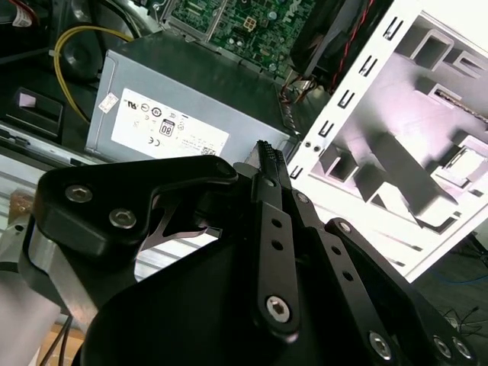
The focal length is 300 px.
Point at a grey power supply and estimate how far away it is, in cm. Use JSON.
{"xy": [173, 99], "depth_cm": 20.5}
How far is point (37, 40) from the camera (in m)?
0.30
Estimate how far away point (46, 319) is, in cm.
39.9
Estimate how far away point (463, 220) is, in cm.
44.9
